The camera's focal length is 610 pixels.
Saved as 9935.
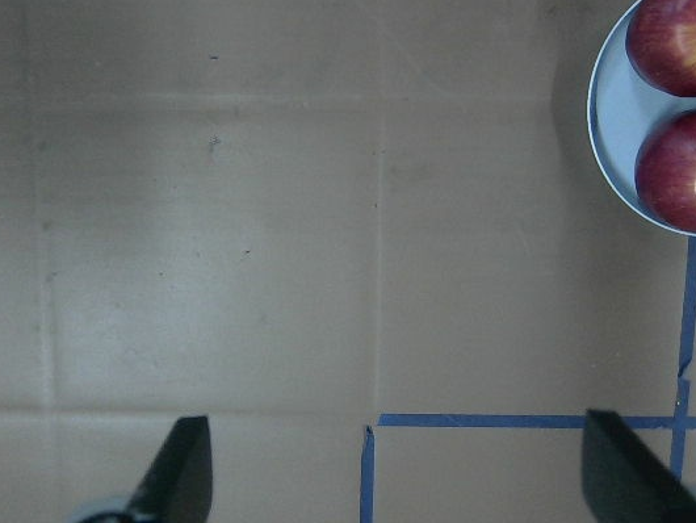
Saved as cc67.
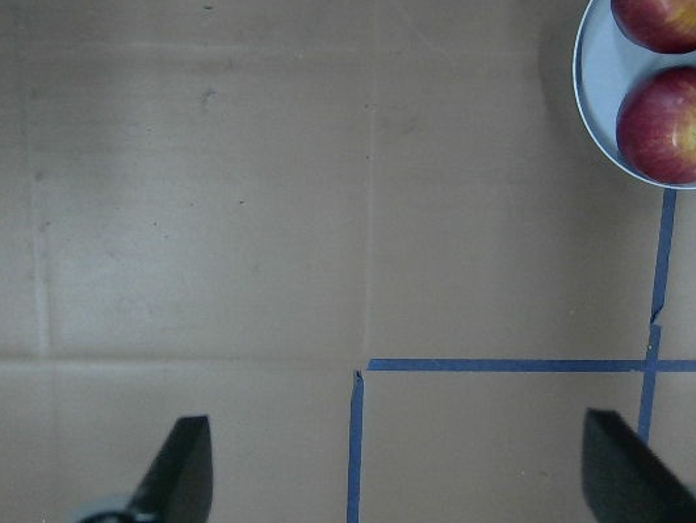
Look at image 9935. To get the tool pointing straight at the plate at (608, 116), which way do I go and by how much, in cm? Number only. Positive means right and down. [16.9, -9.5]
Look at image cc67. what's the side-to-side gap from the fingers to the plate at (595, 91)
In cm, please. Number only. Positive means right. 16.8
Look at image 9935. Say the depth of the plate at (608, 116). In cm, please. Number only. 42.9
